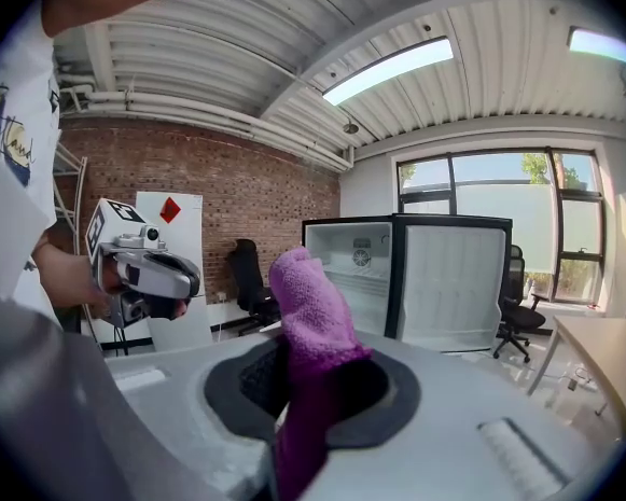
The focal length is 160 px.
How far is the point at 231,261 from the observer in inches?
59.60

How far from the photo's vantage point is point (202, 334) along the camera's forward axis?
108.7cm

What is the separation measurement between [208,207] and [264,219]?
69.5cm

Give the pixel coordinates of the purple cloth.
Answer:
[313, 304]

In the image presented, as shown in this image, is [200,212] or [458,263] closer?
[458,263]

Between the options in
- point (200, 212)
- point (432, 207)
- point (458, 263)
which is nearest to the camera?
point (458, 263)

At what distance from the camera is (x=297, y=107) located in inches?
61.45

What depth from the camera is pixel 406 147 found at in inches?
79.05

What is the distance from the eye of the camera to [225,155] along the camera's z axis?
1591 millimetres

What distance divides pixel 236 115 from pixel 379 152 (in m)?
2.118

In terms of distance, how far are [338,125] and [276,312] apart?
2503 millimetres

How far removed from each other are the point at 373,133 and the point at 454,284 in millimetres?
2552

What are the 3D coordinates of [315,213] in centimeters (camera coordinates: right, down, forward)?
(3.5, -60.3, 261.9)

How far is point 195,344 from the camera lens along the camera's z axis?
104.0cm

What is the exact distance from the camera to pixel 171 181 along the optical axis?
1.250 m

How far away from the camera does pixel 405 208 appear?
241.2cm

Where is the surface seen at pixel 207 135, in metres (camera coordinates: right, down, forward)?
(-1.191, -1.296, 1.405)

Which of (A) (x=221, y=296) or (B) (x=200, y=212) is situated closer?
(B) (x=200, y=212)
